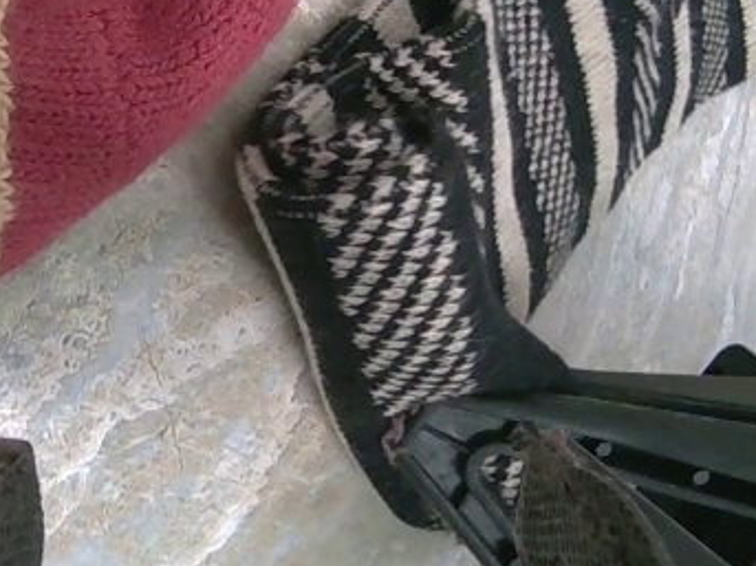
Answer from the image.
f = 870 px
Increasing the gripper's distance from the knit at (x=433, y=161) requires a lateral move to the left.
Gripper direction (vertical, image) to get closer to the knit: up.
